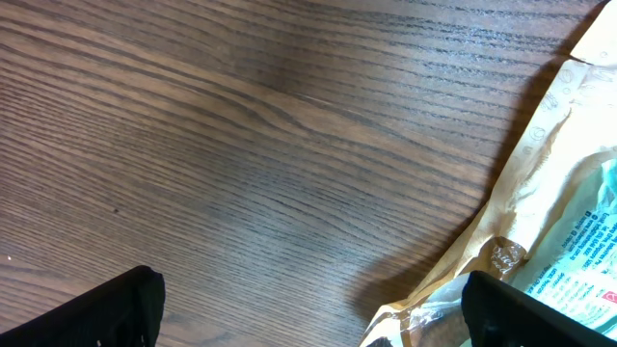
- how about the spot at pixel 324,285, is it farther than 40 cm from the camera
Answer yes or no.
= no
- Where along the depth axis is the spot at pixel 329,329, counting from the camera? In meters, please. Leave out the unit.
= 0.196
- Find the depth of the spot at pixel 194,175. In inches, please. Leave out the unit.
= 6.7
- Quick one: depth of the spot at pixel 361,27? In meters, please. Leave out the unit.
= 0.135
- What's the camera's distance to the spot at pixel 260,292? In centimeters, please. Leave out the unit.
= 19.3
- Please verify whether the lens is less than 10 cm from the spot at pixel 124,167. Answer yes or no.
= no
